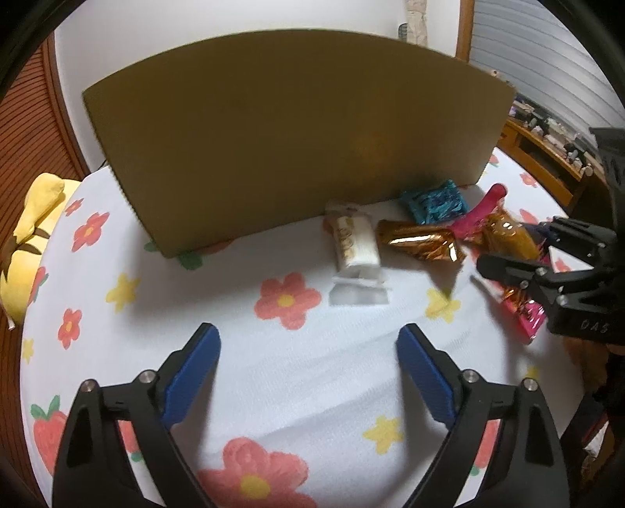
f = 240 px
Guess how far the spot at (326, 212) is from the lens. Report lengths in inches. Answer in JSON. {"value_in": 6.4}
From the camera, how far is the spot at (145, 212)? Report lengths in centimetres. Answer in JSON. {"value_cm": 11.0}
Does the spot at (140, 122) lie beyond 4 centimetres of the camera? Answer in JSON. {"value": true}
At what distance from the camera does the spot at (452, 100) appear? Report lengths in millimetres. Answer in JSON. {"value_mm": 113}
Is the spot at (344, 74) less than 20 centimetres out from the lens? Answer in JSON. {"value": true}
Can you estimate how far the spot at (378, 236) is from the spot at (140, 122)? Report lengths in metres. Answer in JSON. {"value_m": 0.153}
